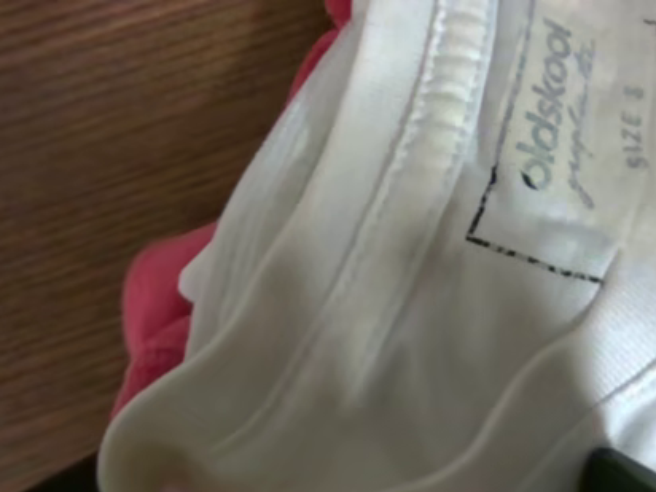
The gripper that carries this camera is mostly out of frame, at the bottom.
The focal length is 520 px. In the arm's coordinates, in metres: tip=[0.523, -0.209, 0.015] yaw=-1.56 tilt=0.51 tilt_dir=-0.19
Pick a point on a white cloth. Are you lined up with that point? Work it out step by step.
White cloth: at (432, 347)
Where the gripper would land: (357, 474)
Gap right in the picture ≈ 0.010 m
Gap up in the picture ≈ 0.024 m
Picture right, in the arm's axes = (cos(yaw), sin(yaw)) = (cos(-1.56), sin(-1.56)) = (0.011, -1.000)
Picture up, in the arm's axes = (-sin(yaw), cos(yaw)) = (1.000, 0.011)
Move = gap right * picture right + gap up * picture up = 0.010 * (0.011, -1.000) + 0.024 * (1.000, 0.011) = (0.024, -0.010) m
Goal = tip + move = (0.523, -0.209) + (0.024, -0.010) = (0.547, -0.219) m
Distance to move = sqrt(0.024^2 + (-0.010)^2) = 0.026 m
Lined up (within 0.02 m)? 0.026 >= 0.02, so no
